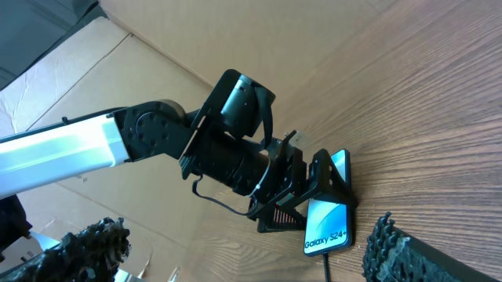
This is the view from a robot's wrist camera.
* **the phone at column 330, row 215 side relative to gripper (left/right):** right
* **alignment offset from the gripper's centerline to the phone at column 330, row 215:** right: 0.11 metres and down: 0.16 metres
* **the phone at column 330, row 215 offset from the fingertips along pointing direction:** 0.19 metres
